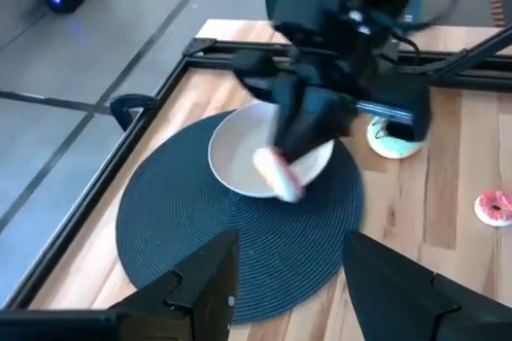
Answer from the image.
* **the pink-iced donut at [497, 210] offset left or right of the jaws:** 11 in right
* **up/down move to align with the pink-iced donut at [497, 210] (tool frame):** 5 in down
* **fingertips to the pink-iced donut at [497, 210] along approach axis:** 12 in
